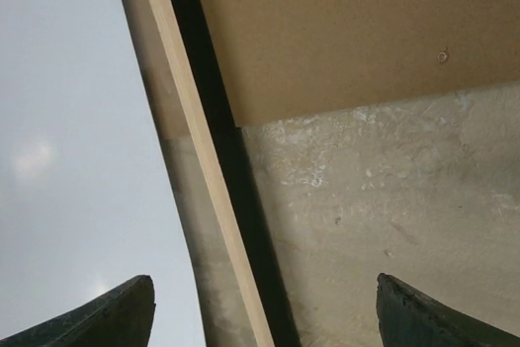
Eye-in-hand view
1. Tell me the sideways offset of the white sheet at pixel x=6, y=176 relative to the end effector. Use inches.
Something like 7.8 inches left.
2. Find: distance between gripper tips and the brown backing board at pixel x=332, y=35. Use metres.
0.117 metres, roughly.
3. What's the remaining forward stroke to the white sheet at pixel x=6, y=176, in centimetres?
The white sheet at pixel x=6, y=176: 15.9 centimetres.
